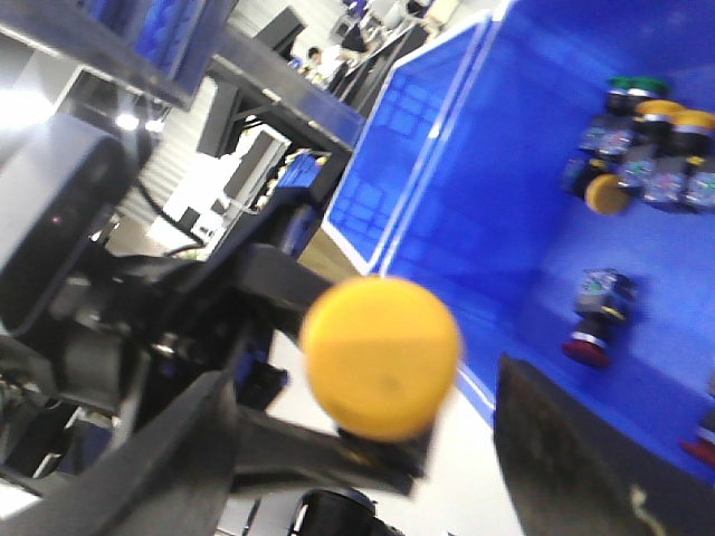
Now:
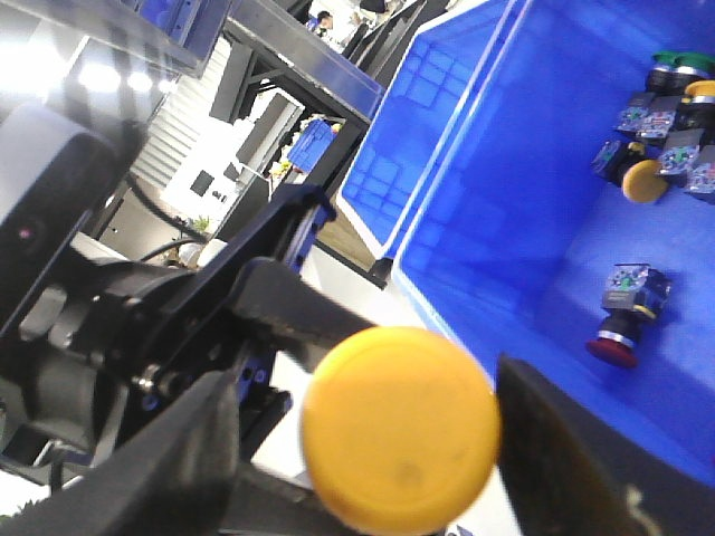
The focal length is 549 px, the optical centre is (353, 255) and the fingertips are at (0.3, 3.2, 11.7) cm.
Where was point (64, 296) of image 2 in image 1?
[87, 282]
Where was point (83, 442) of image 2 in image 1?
[108, 405]
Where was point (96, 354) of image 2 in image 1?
[123, 324]
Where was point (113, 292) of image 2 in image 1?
[134, 273]
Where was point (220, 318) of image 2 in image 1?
[226, 296]
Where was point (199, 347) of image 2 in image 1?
[209, 323]
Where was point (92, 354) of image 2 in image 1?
[119, 325]
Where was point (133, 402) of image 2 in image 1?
[154, 367]
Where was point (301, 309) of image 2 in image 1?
[297, 285]
